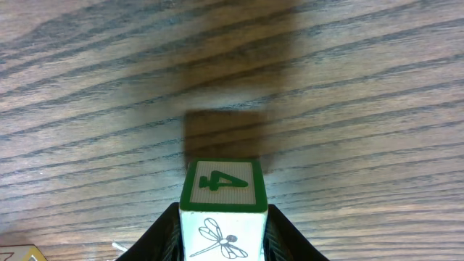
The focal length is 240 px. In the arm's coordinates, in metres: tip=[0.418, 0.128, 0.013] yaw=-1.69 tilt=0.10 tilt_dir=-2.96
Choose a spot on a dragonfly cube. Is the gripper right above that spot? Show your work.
Dragonfly cube: pixel (222, 210)
Going straight down, the gripper lands at: (229, 216)
Offset right in the picture ≈ -0.002 m
Offset up in the picture ≈ 0.016 m
Picture right, in the arm's axes = (cos(yaw), sin(yaw)) = (cos(-1.69), sin(-1.69)) = (-0.119, -0.993)
Picture up, in the arm's axes = (-sin(yaw), cos(yaw)) = (0.993, -0.119)
Move = offset right × picture right + offset up × picture up = -0.002 × (-0.119, -0.993) + 0.016 × (0.993, -0.119) = (0.016, 0.000) m
Target = tip + move = (0.418, 0.128) + (0.016, 0.000) = (0.434, 0.128) m
Distance to move = √(0.016² + 0.000²) = 0.016 m
Lined up (within 0.02 m)? 0.016 < 0.02, so yes
